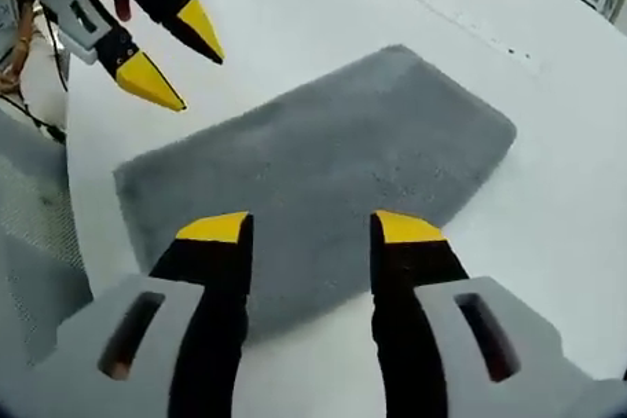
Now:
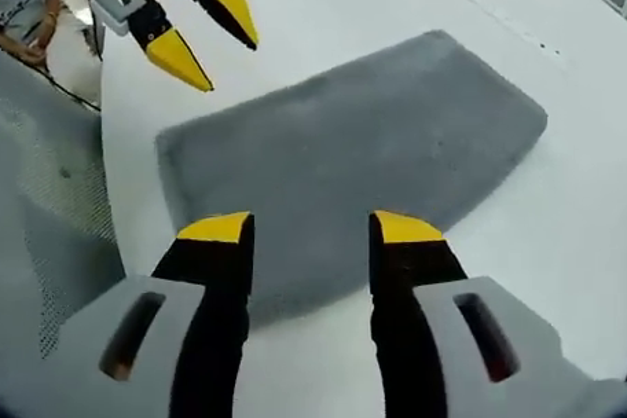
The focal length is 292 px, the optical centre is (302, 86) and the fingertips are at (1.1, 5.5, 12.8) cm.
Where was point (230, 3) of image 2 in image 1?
[193, 21]
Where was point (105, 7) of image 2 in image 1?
[72, 36]
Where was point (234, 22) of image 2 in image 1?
[199, 39]
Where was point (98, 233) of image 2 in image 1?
[71, 260]
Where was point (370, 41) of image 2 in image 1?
[337, 54]
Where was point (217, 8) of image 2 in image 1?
[181, 28]
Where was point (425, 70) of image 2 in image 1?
[382, 89]
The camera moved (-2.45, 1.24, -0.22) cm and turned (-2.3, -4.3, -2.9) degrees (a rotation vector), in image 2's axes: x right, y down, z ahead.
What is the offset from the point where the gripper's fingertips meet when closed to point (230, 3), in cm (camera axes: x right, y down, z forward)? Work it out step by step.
In image 1: (193, 21)
Lens distortion: too large to triangulate
Estimated depth ≈ 19.4 cm
Right of the camera ≈ -5.1 cm
Down from the camera ≈ -5.8 cm
From the fingertips = (right, down, depth) − fingertips = (-5.1, -5.8, 19.4) − (1.1, 5.5, 12.8) = (-6.2, -11.3, 6.6) cm
Between the fingers? no
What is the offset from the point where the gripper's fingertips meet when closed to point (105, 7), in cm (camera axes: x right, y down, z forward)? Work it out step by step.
In image 1: (72, 36)
Lens distortion: too large to triangulate
Estimated depth ≈ 14.7 cm
Right of the camera ≈ -12.3 cm
Down from the camera ≈ -5.0 cm
From the fingertips = (right, down, depth) − fingertips = (-12.3, -5.0, 14.7) − (1.1, 5.5, 12.8) = (-13.4, -10.5, 1.9) cm
Between the fingers? no
